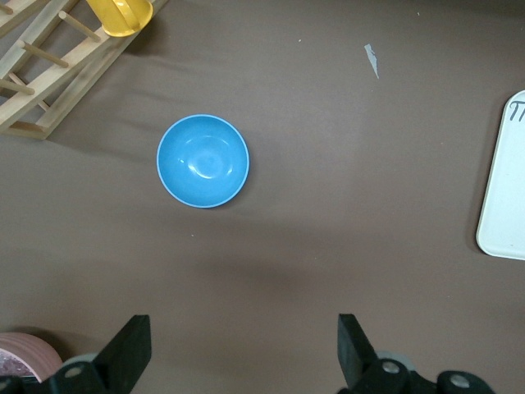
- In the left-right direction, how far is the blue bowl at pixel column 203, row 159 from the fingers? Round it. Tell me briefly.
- My estimate is 3 inches left.
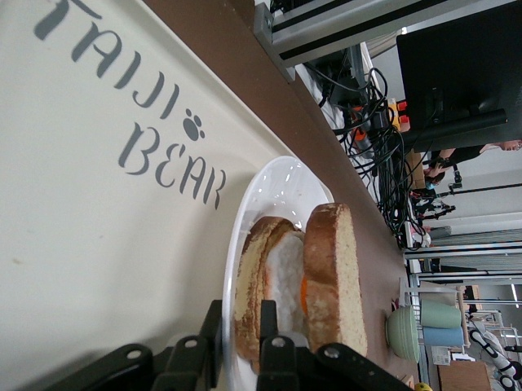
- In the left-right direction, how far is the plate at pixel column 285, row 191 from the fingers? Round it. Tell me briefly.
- My estimate is 1 inch right.
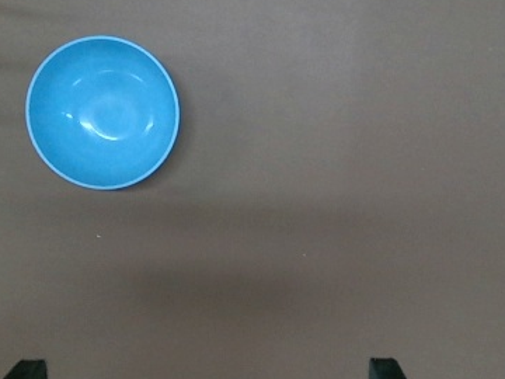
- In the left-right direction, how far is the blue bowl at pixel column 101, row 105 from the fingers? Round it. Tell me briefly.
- My estimate is 5 inches left.
